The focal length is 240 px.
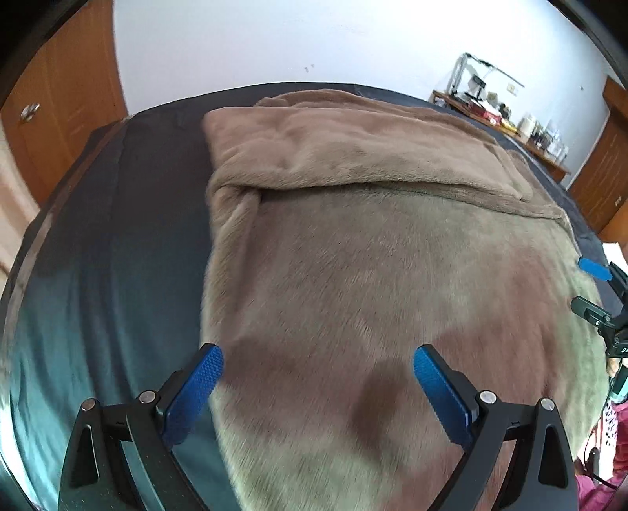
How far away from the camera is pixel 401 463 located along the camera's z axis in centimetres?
8.8

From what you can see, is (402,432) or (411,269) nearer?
(402,432)

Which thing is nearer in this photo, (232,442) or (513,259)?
(232,442)

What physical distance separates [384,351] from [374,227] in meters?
0.086

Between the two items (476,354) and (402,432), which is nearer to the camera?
(402,432)

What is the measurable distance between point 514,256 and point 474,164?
0.108 m

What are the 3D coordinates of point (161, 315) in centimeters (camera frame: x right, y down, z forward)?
(-9.8, 2.7, 12.5)

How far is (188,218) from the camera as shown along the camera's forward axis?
0.166 m

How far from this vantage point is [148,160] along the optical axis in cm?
20.7

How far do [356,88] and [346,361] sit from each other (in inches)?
18.74

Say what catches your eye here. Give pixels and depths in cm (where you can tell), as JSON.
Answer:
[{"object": "dark sheet", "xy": [117, 235], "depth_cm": 15.1}, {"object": "brown fleece garment", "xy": [353, 256], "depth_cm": 15.0}, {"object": "wooden door", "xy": [59, 98]}, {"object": "cluttered shelf", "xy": [510, 122]}]

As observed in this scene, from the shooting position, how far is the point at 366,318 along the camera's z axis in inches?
5.11

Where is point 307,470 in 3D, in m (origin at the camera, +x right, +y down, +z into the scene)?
(-0.005, 0.094, 0.086)

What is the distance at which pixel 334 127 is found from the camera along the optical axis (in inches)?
7.84

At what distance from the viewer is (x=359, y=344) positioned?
0.122 meters

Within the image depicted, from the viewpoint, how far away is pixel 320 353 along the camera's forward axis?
4.62 inches

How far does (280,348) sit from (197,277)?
73 mm

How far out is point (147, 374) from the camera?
10.5 centimetres
